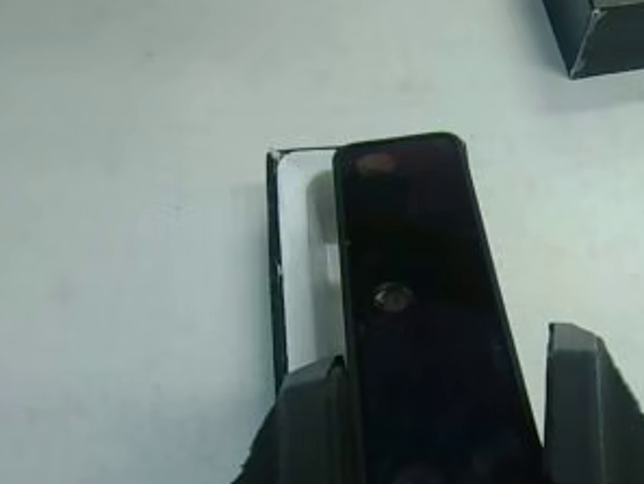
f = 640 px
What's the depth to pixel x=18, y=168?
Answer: 19.9 centimetres.
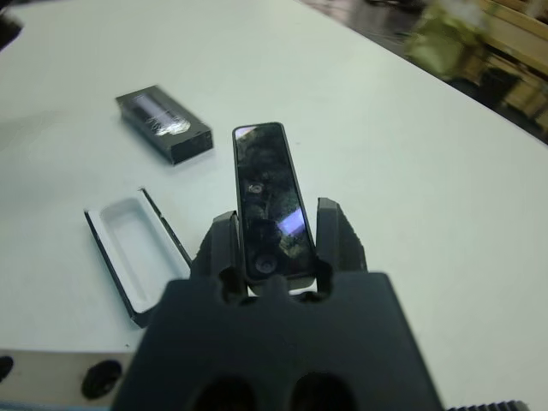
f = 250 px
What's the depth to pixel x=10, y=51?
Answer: 37.5 centimetres.
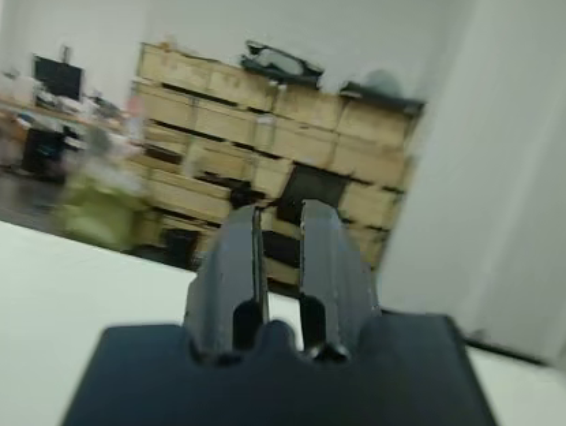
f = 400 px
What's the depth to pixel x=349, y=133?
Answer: 275.7 centimetres.
